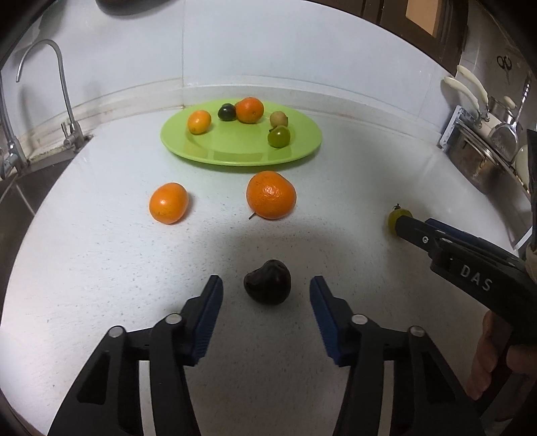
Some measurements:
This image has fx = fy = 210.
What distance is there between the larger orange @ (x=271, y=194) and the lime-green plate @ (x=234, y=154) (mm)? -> Around 96 mm.
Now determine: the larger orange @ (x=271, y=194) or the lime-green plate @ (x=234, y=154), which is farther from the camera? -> The lime-green plate is farther.
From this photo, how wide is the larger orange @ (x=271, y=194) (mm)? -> 40 mm
